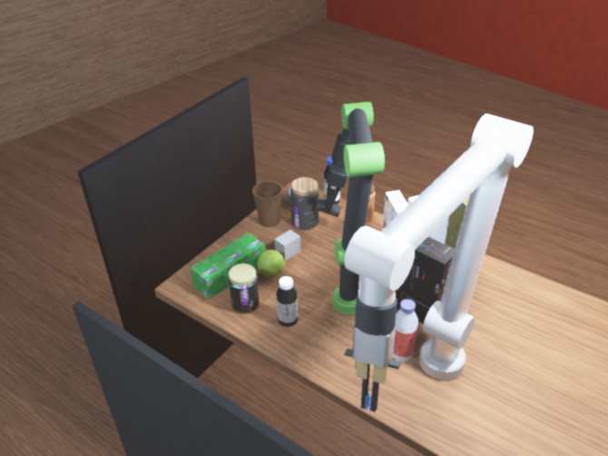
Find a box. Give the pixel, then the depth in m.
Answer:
(221,262), 1.544 m

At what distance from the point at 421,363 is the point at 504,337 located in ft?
0.728

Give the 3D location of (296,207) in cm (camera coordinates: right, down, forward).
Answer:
(-2.2, -5.7, 170.2)

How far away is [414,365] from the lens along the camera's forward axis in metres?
1.368

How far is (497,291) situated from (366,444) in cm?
78.1

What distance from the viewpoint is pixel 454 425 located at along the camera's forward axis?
1248 millimetres

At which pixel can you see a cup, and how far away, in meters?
(268, 205), 1.700 meters

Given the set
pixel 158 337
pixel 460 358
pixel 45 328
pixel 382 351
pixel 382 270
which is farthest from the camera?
pixel 45 328

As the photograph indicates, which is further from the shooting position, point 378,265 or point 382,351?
point 382,351

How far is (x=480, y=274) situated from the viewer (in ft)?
5.233

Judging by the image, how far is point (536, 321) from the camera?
1.466 metres

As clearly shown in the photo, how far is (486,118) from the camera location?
3.551 feet

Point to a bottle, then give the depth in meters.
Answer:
[405,331], 1.314 meters

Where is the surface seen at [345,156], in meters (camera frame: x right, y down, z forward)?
(0.079, -0.137, 1.171)

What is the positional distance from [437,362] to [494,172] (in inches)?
18.05

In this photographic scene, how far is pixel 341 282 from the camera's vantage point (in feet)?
4.769

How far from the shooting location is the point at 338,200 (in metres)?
1.843

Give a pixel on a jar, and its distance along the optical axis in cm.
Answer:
(243, 288), 143.7 cm

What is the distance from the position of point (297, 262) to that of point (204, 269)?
259 millimetres

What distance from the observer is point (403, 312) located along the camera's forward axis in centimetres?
130.3

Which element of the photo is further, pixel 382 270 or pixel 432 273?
pixel 432 273
